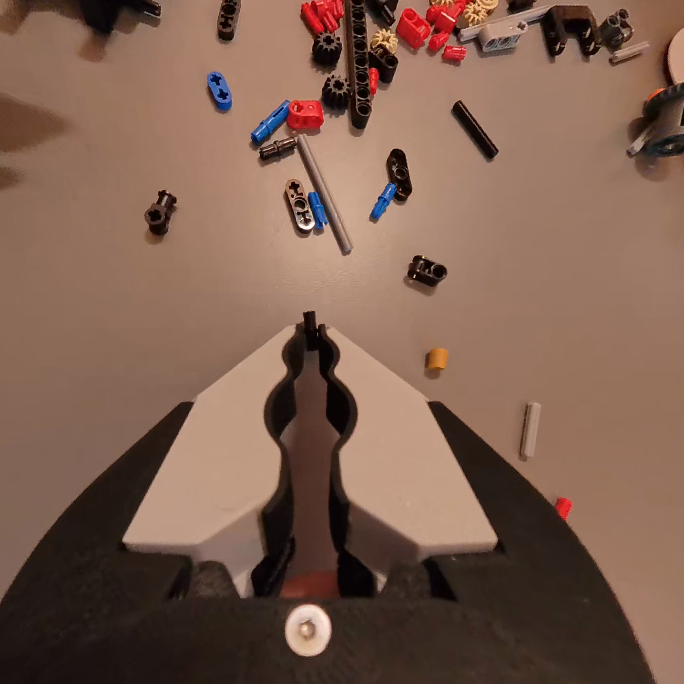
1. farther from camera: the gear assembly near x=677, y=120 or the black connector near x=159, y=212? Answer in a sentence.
I think the gear assembly.
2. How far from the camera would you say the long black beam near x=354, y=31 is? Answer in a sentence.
I'd estimate 18.9 centimeters.
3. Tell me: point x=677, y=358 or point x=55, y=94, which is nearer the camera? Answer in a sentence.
Point x=55, y=94 is nearer.
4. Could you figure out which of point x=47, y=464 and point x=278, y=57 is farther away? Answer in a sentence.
Point x=278, y=57 is the farther one.
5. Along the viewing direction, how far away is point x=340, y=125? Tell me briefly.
Approximately 18.3 centimeters.
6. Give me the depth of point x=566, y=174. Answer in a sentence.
I'd say 20.5 centimeters.
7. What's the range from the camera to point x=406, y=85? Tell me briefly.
Roughly 19.6 centimeters.
